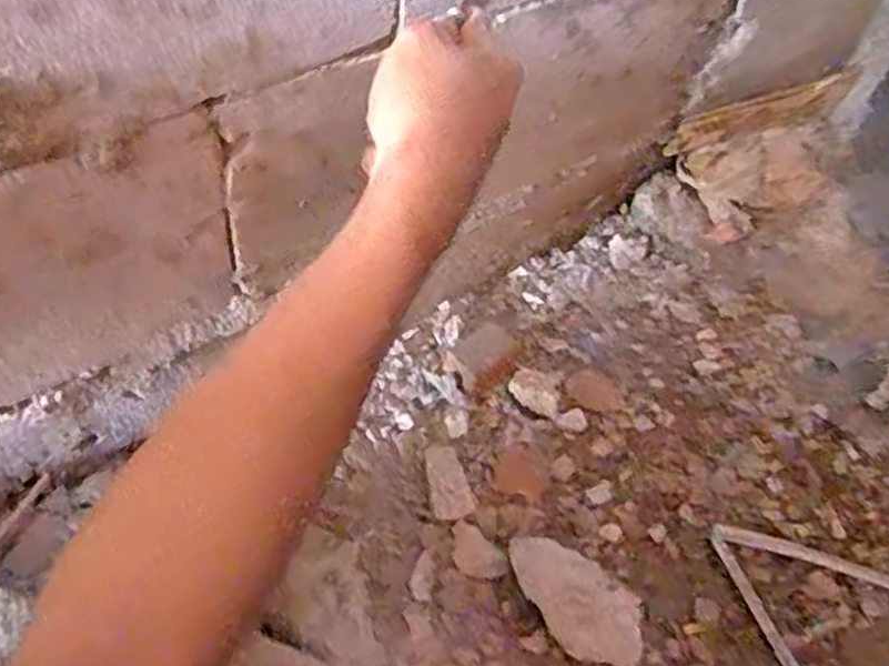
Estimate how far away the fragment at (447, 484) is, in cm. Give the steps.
Endpoints: (431, 446), (460, 520)
True span ≈ 6.9 cm
Span in pixels = √((460 - 431)² + (520 - 446)²) = 79 px
Focal length ≈ 770 px
Distance = focal length × true span / span in pixels = 770 × 6.9 / 79 = 67.3 cm
